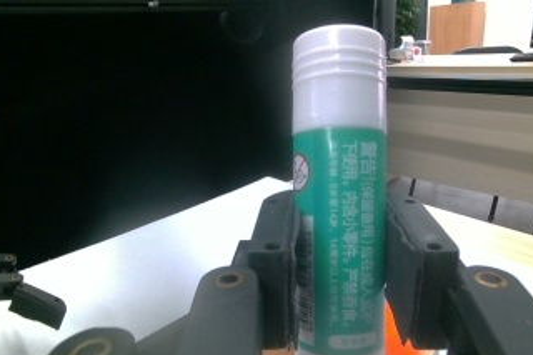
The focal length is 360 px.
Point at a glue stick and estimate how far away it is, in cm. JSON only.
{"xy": [338, 50], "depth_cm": 8.7}
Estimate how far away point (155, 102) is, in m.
1.083
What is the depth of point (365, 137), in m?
0.087
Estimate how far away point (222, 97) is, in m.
1.213
